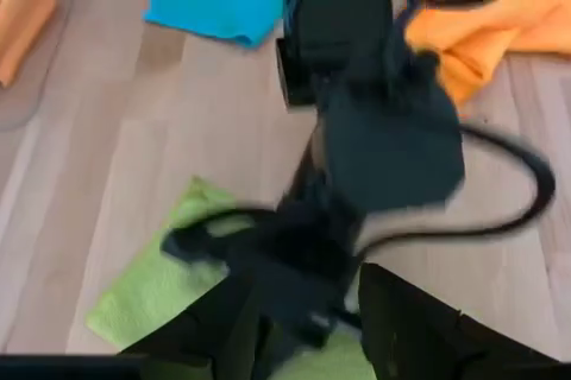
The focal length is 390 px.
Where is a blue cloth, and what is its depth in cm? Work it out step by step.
Pixel: (238, 21)
Opposite edges: (159, 23), (275, 23)
Span in the image = 275 - 159 = 116 px
Physical span ≈ 12.6 cm
Distance from the camera = focal length * physical span / span in the image = 390 * 12.6 / 116 = 42.4 cm
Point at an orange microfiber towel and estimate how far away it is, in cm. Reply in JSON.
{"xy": [509, 25], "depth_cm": 36.0}
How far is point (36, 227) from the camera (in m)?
0.337
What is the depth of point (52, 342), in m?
0.301
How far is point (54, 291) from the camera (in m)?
0.316
